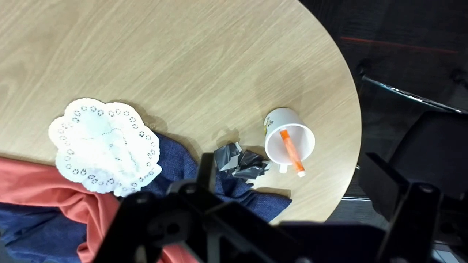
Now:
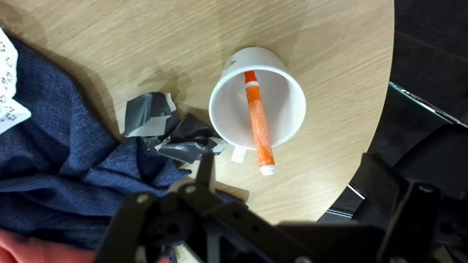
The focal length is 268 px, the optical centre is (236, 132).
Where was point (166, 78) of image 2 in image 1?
[232, 133]
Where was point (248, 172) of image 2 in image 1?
[289, 177]
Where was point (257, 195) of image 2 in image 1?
[296, 191]
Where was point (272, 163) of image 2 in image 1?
[303, 169]
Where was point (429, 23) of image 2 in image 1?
[401, 29]
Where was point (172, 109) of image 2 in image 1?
[239, 150]
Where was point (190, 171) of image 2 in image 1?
[253, 184]
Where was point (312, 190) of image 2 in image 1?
[331, 181]
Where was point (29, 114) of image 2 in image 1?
[161, 169]
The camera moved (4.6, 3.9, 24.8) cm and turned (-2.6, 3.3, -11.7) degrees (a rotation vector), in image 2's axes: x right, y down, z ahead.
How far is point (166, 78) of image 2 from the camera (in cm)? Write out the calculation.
Same point in image 1: (232, 133)
Lens distortion: small
With the camera's turn undone = (232, 133) rotated by (2.6, -3.3, 11.7) degrees = (218, 118)
Parallax in x = 218 - 166 = 52 px
Pixels from centre = 218 - 236 = -18 px
Depth = (focal length × move right - pixels from centre × move ahead) / parallax = (268 × 4.6 - (-18) × 24.8) / 52 = (1232.8 - (-446.4)) / 52 = 1679.2 / 52 = 32.3 cm
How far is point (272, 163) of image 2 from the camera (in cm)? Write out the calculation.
Same point in image 1: (303, 169)
Lens distortion: small
With the camera's turn undone = (303, 169) rotated by (2.6, -3.3, 11.7) degrees = (279, 167)
Parallax in x = 279 - 272 = 7 px, too small to triangulate
Depth by eye ≈ 26.6 cm
